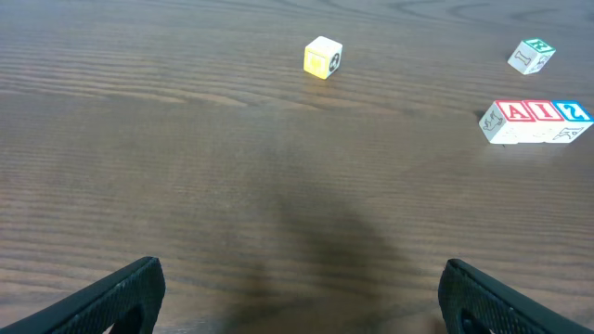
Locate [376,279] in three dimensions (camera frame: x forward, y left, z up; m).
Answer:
(0.207, -0.053, -0.077)

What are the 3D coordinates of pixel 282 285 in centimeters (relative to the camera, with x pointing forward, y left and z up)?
(20.0, 1.1, -7.8)

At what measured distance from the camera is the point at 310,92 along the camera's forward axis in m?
0.323

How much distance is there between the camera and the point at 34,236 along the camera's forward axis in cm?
20.7

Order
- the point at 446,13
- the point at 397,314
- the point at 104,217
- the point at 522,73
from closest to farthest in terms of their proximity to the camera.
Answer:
the point at 397,314 → the point at 104,217 → the point at 522,73 → the point at 446,13

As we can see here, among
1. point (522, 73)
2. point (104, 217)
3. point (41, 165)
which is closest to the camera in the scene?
point (104, 217)

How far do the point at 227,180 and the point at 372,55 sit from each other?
24.8 centimetres

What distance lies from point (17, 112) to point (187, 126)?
0.513ft

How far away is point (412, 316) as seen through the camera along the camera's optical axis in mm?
195

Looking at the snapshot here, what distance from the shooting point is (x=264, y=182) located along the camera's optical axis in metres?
0.249

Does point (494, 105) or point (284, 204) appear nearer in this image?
point (284, 204)

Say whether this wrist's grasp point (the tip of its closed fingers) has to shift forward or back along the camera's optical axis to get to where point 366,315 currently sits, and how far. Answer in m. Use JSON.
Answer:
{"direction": "forward", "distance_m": 0.097}

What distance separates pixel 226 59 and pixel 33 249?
0.250 metres

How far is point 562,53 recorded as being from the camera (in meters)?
0.416

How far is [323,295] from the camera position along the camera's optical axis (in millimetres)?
198

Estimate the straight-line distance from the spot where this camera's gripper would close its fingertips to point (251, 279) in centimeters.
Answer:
11.7

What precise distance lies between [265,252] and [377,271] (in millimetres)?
79

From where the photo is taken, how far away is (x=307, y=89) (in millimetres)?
325

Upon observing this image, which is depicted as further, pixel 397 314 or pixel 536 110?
pixel 536 110

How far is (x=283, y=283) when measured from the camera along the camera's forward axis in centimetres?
20.1

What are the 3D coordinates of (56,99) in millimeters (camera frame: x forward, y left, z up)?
(287, 234, 66)

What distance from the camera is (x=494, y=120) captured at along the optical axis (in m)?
0.291

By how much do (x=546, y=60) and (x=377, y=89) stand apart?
0.747 ft

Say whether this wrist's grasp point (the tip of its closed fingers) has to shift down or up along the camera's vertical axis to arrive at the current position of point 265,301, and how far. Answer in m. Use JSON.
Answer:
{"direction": "down", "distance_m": 0.052}

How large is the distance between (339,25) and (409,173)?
0.253 metres

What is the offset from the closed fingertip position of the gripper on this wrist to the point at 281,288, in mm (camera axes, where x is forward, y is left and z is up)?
(104, 11, -46)

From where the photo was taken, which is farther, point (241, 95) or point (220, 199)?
point (241, 95)
